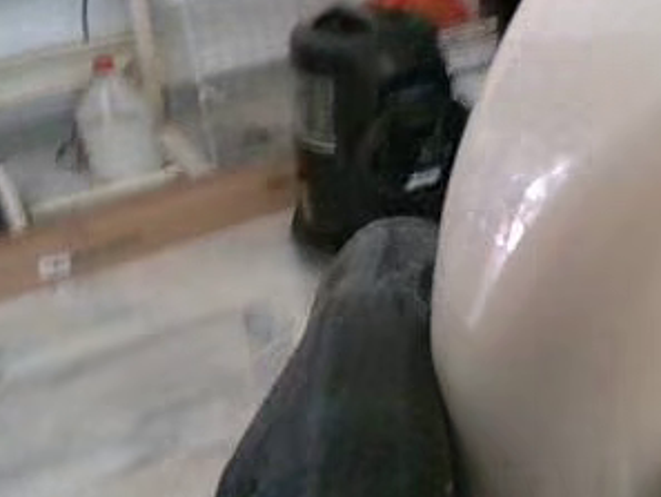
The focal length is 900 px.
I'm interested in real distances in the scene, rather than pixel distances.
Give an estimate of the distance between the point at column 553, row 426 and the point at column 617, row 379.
0.6 centimetres
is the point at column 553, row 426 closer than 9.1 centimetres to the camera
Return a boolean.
true
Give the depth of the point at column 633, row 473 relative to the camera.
6.4 centimetres
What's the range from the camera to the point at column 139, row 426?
125.0 centimetres
